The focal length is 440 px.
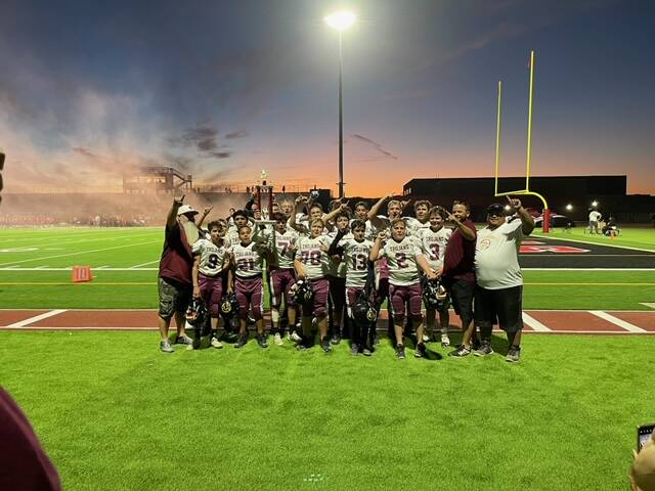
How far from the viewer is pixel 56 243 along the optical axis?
86.3 feet

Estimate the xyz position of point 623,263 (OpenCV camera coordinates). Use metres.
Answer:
(10.21, 0.62, 15.04)

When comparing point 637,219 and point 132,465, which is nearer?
point 132,465

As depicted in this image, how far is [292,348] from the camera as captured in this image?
643 centimetres

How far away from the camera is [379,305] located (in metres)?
6.64

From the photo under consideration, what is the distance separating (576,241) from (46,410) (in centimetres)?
2617

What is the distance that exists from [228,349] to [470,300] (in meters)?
3.56

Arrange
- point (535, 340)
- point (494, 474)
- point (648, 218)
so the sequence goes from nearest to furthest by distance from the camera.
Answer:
point (494, 474)
point (535, 340)
point (648, 218)

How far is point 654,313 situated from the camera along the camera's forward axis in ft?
26.9

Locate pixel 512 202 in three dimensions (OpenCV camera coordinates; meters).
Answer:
(2.28, -0.54, 5.38)

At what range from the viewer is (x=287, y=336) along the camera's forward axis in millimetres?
7090

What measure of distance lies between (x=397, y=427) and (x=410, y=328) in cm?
336

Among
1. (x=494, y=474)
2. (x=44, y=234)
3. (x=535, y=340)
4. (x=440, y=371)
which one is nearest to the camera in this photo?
(x=494, y=474)

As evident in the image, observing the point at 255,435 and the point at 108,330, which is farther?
the point at 108,330

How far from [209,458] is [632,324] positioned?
7.30 metres

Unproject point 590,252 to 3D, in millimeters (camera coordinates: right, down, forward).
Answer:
(11319, 287, 18812)

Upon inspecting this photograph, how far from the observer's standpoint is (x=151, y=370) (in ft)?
18.0

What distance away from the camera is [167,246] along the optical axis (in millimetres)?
6316

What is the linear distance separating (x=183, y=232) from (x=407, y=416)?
160 inches

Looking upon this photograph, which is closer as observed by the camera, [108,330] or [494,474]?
[494,474]

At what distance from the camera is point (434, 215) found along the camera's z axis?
22.5ft

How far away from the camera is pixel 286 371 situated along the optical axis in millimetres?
5449

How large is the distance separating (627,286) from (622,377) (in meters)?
7.01
